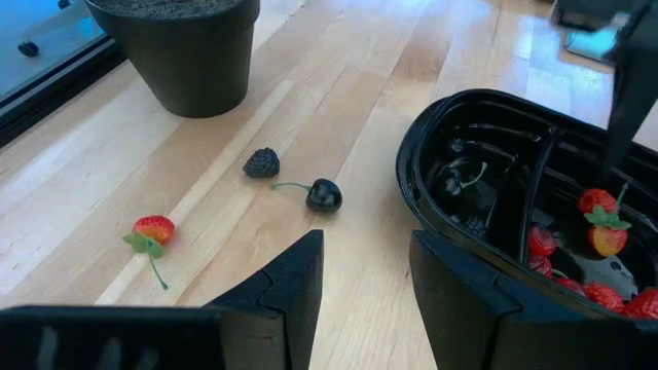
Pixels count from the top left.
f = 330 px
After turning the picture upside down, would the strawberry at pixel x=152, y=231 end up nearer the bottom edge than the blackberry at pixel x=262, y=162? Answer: No.
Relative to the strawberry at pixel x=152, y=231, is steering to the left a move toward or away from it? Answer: Toward.
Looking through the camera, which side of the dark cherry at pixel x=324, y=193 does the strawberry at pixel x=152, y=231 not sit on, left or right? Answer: Right.
